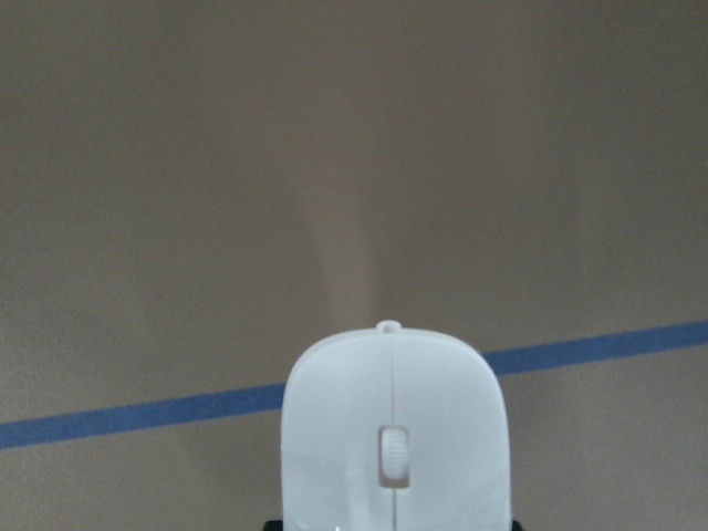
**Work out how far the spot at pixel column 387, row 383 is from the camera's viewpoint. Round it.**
Roughly 13 cm

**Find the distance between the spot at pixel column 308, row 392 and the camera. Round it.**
Roughly 13 cm

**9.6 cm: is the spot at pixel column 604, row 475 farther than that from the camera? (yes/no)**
Yes

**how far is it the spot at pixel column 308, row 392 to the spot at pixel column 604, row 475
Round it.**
Roughly 14 cm

